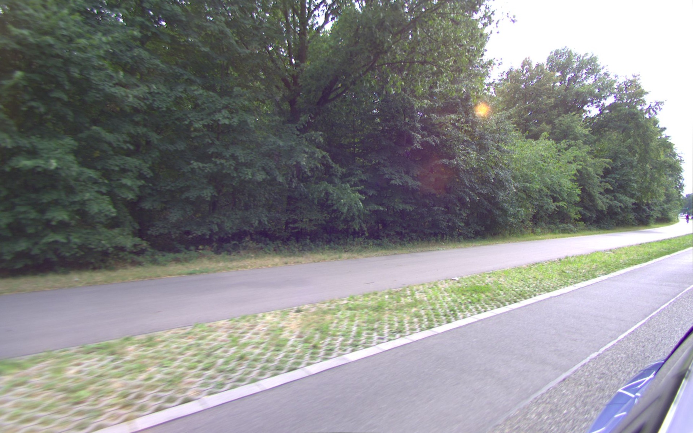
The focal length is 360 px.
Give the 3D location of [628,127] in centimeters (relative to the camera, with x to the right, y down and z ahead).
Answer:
(2912, -828, 3644)

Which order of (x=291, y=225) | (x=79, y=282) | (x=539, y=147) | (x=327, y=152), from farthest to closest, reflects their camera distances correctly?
1. (x=539, y=147)
2. (x=327, y=152)
3. (x=291, y=225)
4. (x=79, y=282)

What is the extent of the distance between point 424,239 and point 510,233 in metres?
6.63

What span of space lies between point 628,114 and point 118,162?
1816 inches

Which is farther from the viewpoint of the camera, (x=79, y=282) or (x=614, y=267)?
(x=614, y=267)

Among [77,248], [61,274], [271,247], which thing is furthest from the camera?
[271,247]

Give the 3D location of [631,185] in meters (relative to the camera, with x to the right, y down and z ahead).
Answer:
(27.04, -2.41, 33.48)

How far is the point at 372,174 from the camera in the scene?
15853 mm

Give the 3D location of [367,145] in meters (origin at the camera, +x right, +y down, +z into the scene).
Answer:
(1.33, -3.31, 18.39)

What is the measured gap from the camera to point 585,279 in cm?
839

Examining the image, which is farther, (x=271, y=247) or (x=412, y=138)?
(x=412, y=138)

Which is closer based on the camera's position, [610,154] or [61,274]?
[61,274]

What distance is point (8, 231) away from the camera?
758 centimetres

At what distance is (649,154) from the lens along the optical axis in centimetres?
3744

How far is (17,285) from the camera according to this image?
6.58m

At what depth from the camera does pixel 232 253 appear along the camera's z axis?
11.0 metres

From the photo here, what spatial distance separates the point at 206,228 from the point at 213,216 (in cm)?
43

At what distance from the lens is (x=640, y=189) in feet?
122

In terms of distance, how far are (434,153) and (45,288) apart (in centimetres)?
1636

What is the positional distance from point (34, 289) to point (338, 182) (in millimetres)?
9285

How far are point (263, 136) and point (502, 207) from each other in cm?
1371

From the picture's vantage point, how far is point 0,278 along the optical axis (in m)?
7.14

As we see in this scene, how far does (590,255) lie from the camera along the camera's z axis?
487 inches
